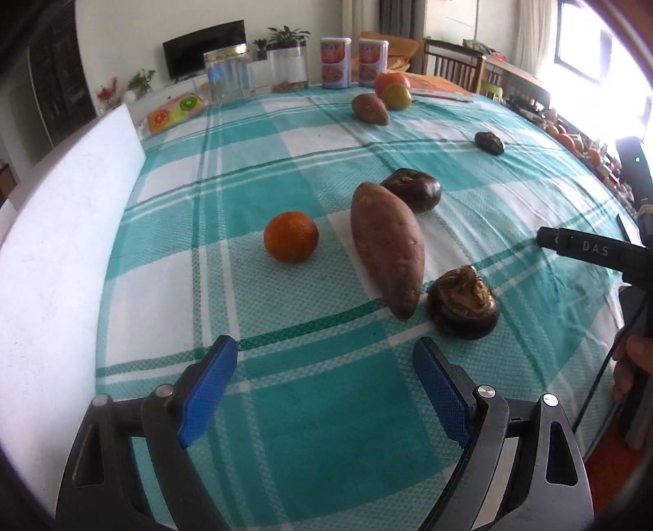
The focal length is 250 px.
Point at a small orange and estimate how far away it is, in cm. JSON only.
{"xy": [291, 235], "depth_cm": 13.9}
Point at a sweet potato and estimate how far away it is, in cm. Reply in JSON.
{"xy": [388, 242], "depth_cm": 12.5}
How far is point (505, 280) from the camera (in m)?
0.14
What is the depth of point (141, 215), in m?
0.20
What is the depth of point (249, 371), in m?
0.12
